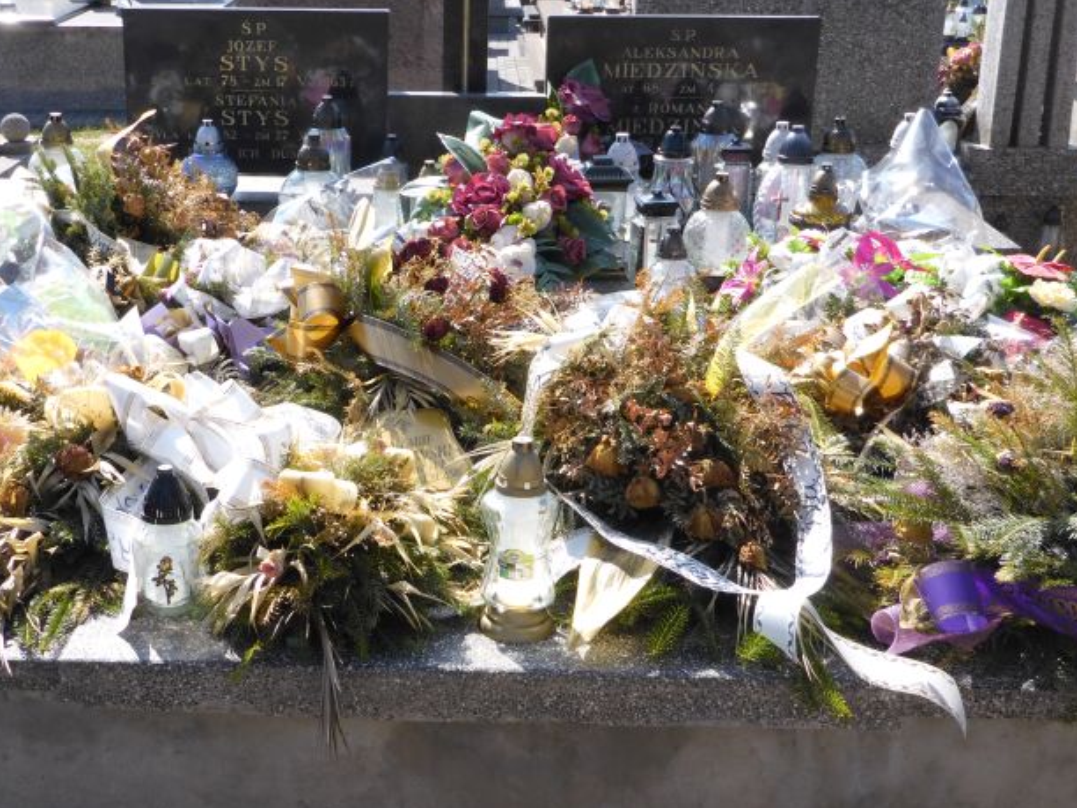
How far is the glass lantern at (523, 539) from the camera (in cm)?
218.8
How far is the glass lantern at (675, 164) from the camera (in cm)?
395.0
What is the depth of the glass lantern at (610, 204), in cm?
355.0
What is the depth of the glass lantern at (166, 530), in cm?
234.0
